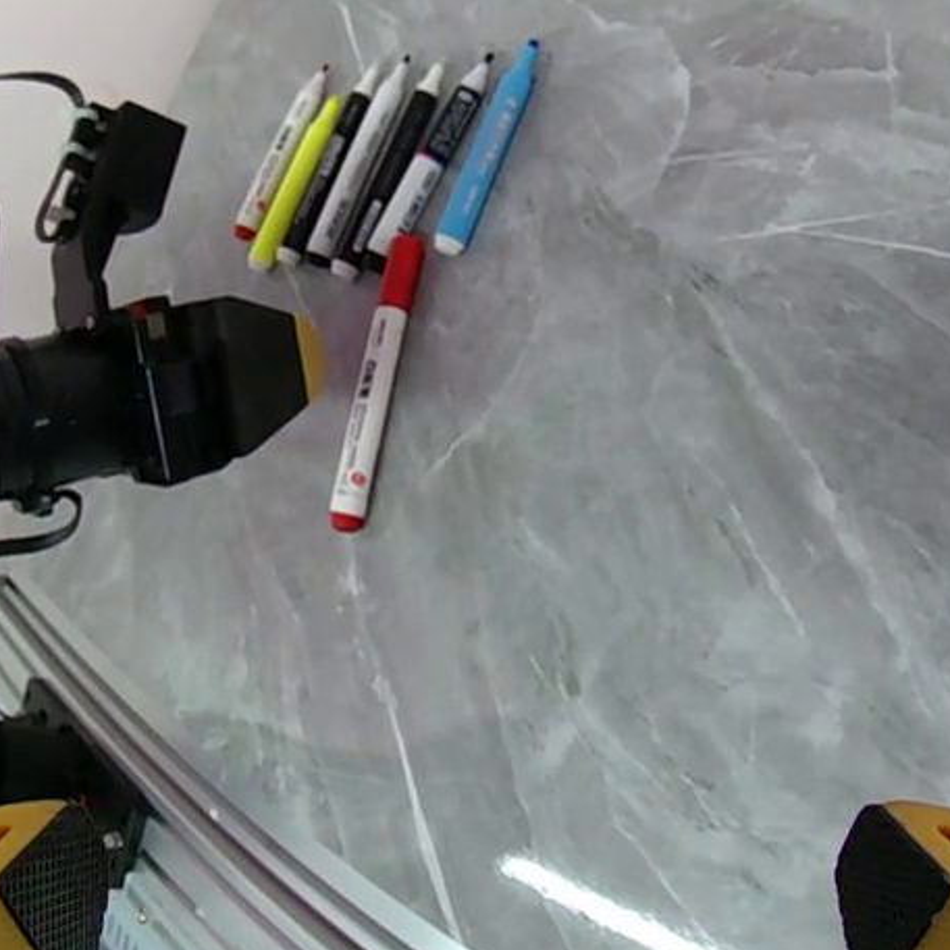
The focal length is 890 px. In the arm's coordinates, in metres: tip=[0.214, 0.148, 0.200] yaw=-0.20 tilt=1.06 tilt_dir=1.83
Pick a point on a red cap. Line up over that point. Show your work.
Red cap: pixel (406, 248)
Where the gripper would land: (876, 791)
Gap right in the image: about -0.178 m
Gap up in the image: about 0.260 m
Image right, in the arm's axes = (cos(yaw), sin(yaw)) = (cos(-0.20), sin(-0.20)) = (0.980, -0.199)
Image up, in the arm's axes = (-sin(yaw), cos(yaw)) = (0.199, 0.980)
Move = gap right * image right + gap up * image up = -0.178 * (0.980, -0.199) + 0.260 * (0.199, 0.980) = (-0.123, 0.290) m
Target = tip + move = (0.214, 0.148) + (-0.123, 0.290) = (0.091, 0.438) m
Distance to move = sqrt((-0.123)^2 + 0.290^2) = 0.315 m
Lined up already (within 0.02 m)? 0.315 >= 0.02, so no
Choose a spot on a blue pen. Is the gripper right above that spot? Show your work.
Blue pen: pixel (499, 125)
Where the gripper would land: (876, 791)
Gap right in the image: about -0.121 m
Gap up in the image: about 0.310 m
Image right, in the arm's axes = (cos(yaw), sin(yaw)) = (cos(-0.20), sin(-0.20)) = (0.980, -0.199)
Image up, in the arm's axes = (-sin(yaw), cos(yaw)) = (0.199, 0.980)
Move = gap right * image right + gap up * image up = -0.121 * (0.980, -0.199) + 0.310 * (0.199, 0.980) = (-0.057, 0.328) m
Target = tip + move = (0.214, 0.148) + (-0.057, 0.328) = (0.157, 0.476) m
Distance to move = sqrt((-0.057)^2 + 0.328^2) = 0.333 m
Lined up (within 0.02 m)? 0.333 >= 0.02, so no
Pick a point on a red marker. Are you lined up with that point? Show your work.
Red marker: pixel (379, 371)
Where the gripper would land: (876, 791)
Gap right in the image: about -0.196 m
Gap up in the image: about 0.201 m
Image right, in the arm's axes = (cos(yaw), sin(yaw)) = (cos(-0.20), sin(-0.20)) = (0.980, -0.199)
Image up, in the arm's axes = (-sin(yaw), cos(yaw)) = (0.199, 0.980)
Move = gap right * image right + gap up * image up = -0.196 * (0.980, -0.199) + 0.201 * (0.199, 0.980) = (-0.152, 0.236) m
Target = tip + move = (0.214, 0.148) + (-0.152, 0.236) = (0.062, 0.384) m
Distance to move = sqrt((-0.152)^2 + 0.236^2) = 0.281 m
Lined up (within 0.02 m)? 0.281 >= 0.02, so no
